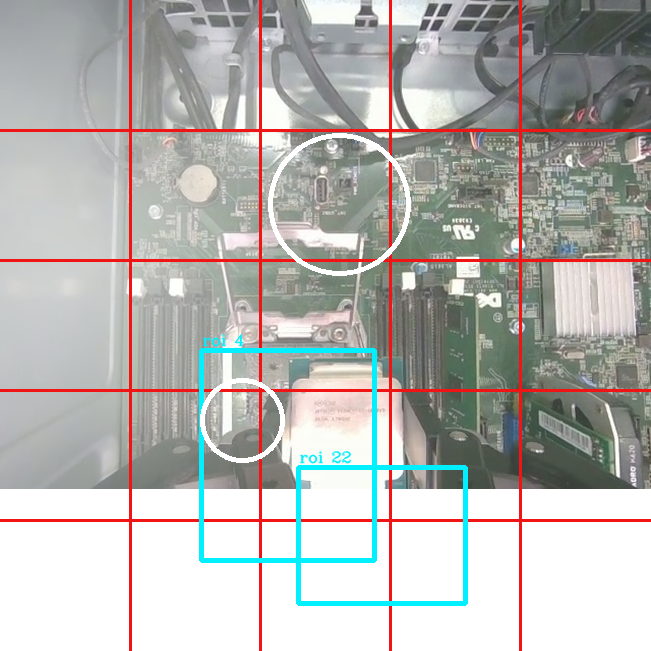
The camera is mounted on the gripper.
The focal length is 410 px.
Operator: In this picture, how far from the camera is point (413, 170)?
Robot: 22.2 cm
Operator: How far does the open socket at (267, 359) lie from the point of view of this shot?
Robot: 20.9 cm
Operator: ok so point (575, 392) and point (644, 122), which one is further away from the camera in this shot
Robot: point (644, 122)
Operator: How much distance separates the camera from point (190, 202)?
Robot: 21.4 cm
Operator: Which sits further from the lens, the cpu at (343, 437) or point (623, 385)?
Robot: point (623, 385)
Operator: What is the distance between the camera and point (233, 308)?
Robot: 20.7 cm
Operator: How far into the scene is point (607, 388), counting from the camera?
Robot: 21.8 cm
